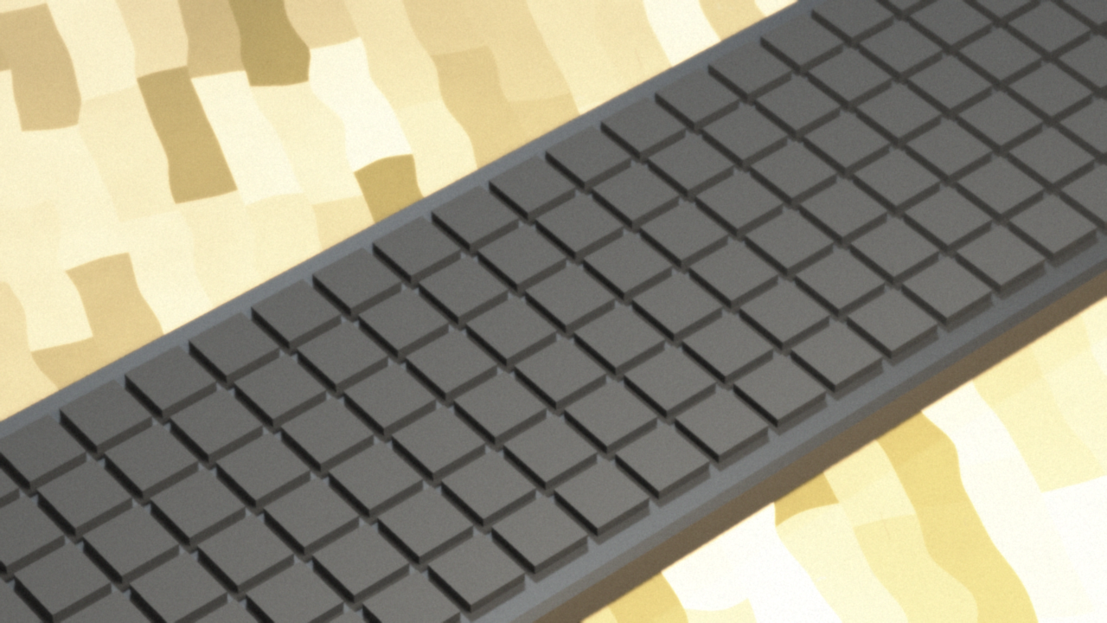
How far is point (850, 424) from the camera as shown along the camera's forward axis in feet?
2.768

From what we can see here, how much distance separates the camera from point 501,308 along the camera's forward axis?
0.864 meters

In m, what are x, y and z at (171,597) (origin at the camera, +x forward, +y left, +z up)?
(0.793, 0.087, -0.065)

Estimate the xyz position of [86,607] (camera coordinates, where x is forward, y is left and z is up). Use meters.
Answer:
(0.794, 0.107, -0.068)

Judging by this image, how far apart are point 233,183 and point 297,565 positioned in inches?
6.07

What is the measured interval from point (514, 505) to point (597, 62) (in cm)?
18.4

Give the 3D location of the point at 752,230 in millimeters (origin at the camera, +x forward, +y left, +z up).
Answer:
(891, -51, 21)

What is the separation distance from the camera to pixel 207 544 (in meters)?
0.805

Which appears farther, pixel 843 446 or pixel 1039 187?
pixel 1039 187

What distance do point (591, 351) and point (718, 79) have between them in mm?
112

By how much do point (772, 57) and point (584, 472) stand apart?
164mm

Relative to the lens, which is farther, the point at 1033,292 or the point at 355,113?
the point at 355,113

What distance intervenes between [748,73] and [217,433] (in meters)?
0.191

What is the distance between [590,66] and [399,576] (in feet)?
0.683

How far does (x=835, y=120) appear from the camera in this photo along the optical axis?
91.9cm

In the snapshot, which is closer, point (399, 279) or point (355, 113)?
point (399, 279)

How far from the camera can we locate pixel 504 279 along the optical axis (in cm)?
87.5

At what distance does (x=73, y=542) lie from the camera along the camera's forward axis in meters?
0.808

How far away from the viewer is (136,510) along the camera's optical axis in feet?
2.664

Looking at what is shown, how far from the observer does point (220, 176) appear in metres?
0.923

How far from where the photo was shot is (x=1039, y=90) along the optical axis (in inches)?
36.59
